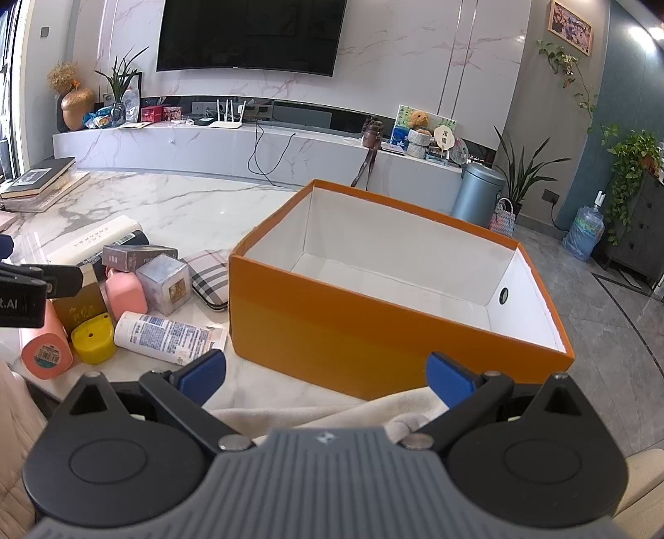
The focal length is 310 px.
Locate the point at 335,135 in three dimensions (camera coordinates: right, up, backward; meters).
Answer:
(0.050, 0.902, -1.813)

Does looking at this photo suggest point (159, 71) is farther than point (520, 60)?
Yes

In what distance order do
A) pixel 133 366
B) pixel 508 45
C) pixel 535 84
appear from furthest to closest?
pixel 535 84, pixel 508 45, pixel 133 366

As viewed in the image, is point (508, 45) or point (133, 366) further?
point (508, 45)

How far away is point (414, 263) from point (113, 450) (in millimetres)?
411

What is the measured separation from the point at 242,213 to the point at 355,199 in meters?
0.24

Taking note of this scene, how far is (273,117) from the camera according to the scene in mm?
1832

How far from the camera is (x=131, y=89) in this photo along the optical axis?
5.337 ft

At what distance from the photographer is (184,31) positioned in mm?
1368

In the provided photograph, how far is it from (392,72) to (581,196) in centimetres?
179.9

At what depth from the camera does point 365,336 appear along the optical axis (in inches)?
9.02

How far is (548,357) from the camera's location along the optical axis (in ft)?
0.64

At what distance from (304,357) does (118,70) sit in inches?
99.37

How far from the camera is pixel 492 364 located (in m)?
0.21

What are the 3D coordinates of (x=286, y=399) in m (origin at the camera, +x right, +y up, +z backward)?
(-0.036, -0.108, -0.264)

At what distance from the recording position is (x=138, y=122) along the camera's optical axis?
1724 mm

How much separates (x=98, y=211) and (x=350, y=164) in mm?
1483

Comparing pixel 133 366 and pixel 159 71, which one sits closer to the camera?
pixel 133 366

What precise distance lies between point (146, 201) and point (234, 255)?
0.45 metres

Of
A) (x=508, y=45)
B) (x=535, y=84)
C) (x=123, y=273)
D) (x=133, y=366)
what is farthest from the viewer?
(x=535, y=84)

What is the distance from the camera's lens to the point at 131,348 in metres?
0.25

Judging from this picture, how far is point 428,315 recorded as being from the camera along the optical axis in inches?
8.10

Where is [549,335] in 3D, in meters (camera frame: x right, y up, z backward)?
(0.215, -0.054, -0.242)
